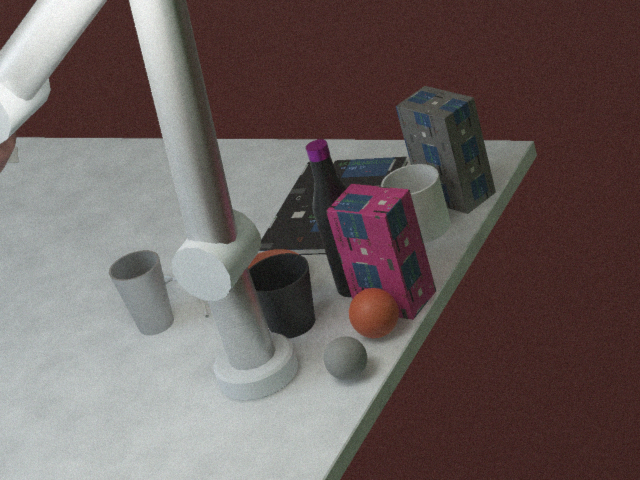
* **closer one (the cup at pixel <143, 290>, pixel <187, 124>):** Pixel <187, 124>
* **nearer to lens (pixel <251, 66> / pixel <409, 114>):** Pixel <409, 114>
* **nearer item, pixel <436, 198> vs pixel <521, 189>:** Pixel <436, 198>
* **the ball at pixel <373, 313> range from camera:** 2.09 meters
* **measured depth of the box at pixel <448, 144>:** 2.28 meters
* **pixel <393, 226> depth (from camera):** 2.08 meters
* **pixel <343, 50> observed depth:** 5.16 meters
